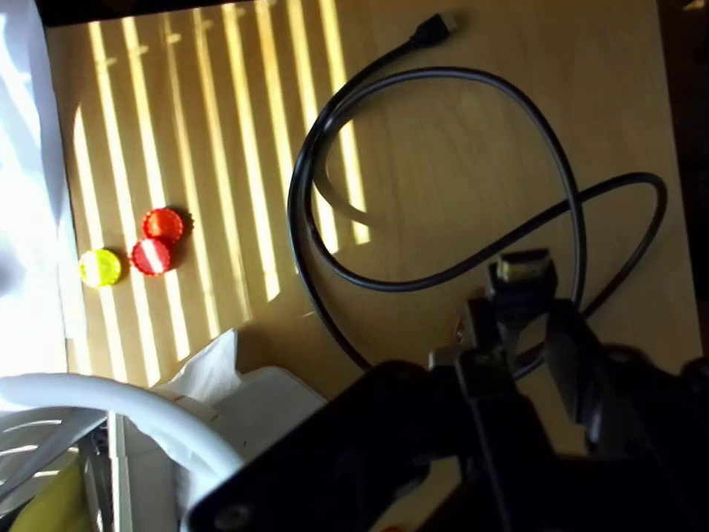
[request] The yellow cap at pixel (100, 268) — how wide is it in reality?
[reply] I'd say 34 millimeters.
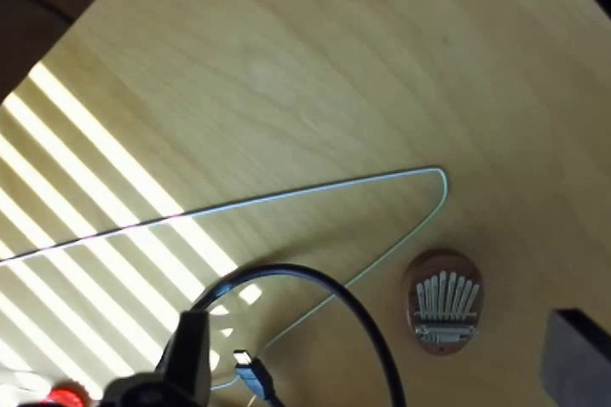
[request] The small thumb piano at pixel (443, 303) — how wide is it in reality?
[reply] I'd say 49 millimeters.
